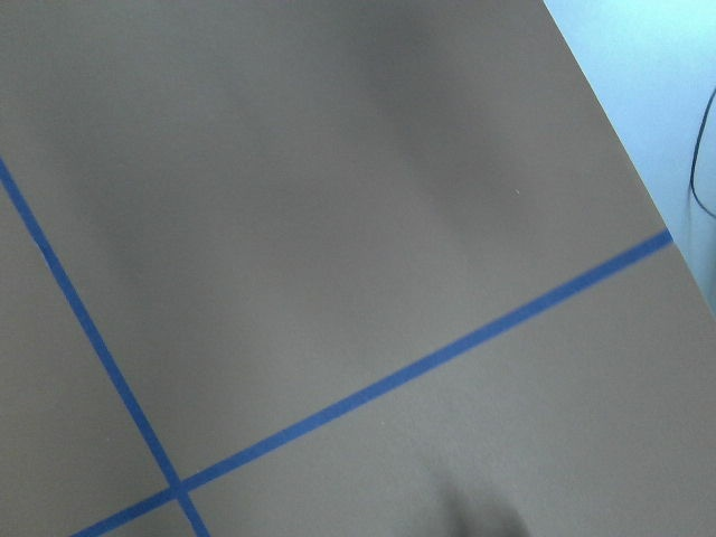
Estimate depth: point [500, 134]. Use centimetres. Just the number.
36.5
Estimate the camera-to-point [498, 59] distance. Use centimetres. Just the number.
36.2
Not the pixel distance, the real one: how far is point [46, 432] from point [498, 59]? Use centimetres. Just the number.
44.8
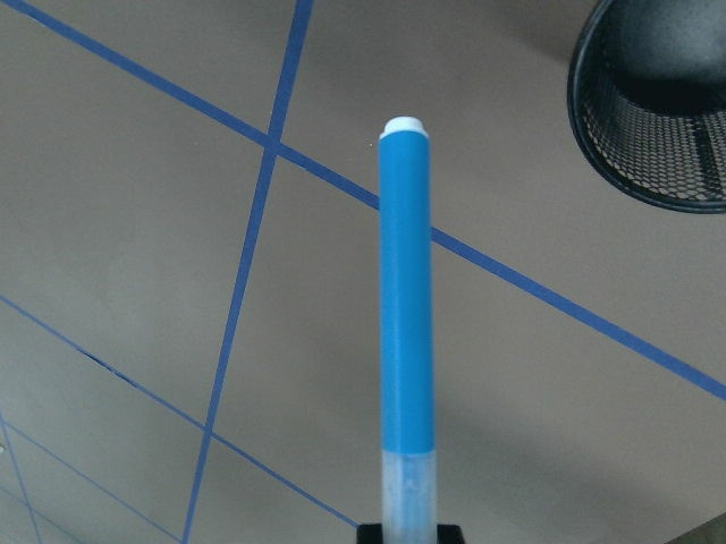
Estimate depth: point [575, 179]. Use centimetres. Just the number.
29.5
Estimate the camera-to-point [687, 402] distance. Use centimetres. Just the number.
34.2
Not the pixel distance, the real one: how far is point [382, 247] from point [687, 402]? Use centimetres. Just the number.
29.8
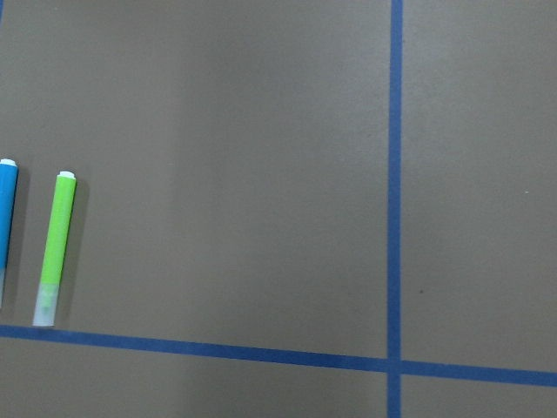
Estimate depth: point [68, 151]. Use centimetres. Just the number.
37.3
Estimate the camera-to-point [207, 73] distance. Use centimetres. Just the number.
37.1
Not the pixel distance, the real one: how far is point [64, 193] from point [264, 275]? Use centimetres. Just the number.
19.0
